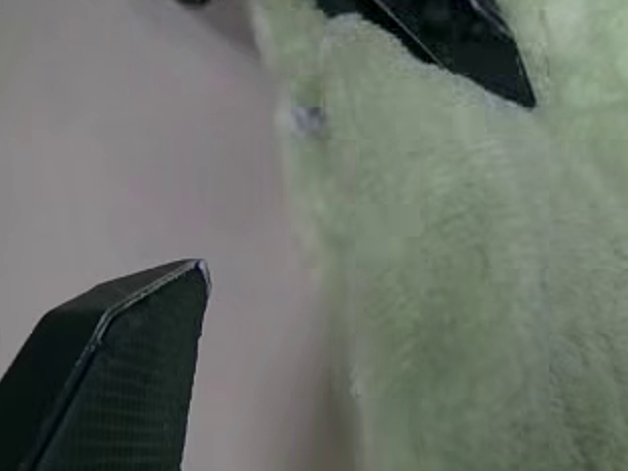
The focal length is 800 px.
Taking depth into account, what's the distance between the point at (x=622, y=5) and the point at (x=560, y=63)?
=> Around 0.027 m.
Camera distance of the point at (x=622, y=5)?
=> Around 0.179 m.
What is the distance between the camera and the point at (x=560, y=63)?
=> Around 0.169 m.
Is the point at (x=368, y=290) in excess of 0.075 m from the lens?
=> Yes.
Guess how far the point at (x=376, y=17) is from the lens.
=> Around 0.169 m.
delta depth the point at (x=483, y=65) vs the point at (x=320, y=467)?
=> Around 0.032 m.
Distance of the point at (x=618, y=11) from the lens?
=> Around 0.179 m.
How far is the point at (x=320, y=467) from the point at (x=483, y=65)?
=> Around 0.088 m.
